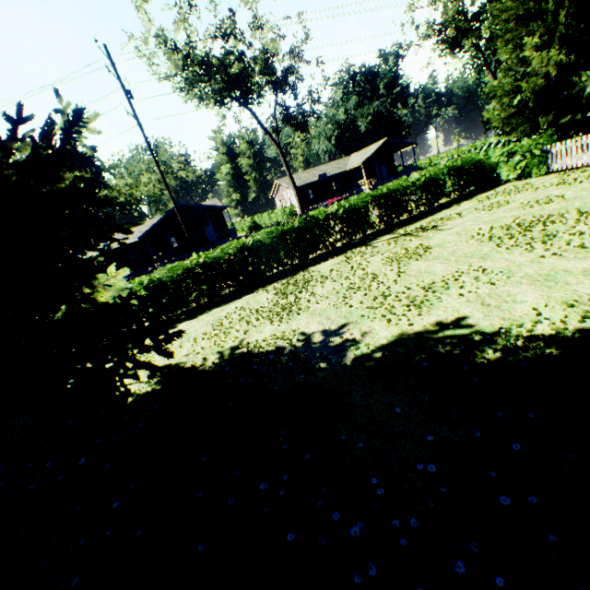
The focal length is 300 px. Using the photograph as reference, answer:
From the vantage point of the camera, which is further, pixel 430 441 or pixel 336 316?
pixel 336 316

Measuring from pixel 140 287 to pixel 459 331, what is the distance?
1127cm

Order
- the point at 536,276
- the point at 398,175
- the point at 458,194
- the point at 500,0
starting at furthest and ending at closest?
the point at 398,175 → the point at 500,0 → the point at 458,194 → the point at 536,276

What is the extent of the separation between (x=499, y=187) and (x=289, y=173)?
70.3 feet

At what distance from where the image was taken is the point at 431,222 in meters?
13.4

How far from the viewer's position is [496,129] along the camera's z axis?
20.3 m

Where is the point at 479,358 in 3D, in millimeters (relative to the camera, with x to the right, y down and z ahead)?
(2682, 916, 4281)

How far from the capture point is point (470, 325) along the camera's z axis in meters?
5.13

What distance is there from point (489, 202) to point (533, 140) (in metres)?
4.66

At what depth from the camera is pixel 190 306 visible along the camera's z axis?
13.6m

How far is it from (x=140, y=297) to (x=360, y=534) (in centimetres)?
1160

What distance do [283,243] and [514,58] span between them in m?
18.9

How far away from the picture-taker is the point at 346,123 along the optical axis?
60969 millimetres

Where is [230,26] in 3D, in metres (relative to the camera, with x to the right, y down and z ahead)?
(-5.32, -22.00, 24.16)

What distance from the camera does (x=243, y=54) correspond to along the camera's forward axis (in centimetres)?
2567

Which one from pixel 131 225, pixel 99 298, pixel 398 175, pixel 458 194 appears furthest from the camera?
pixel 398 175

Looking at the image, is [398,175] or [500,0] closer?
[500,0]

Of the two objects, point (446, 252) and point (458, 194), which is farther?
point (458, 194)

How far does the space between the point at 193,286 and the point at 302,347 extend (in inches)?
297

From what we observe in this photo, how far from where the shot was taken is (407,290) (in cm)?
734

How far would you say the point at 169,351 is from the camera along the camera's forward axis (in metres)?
4.69

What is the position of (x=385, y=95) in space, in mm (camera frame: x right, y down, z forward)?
(17776, -39071, 57750)

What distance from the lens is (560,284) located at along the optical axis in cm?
540
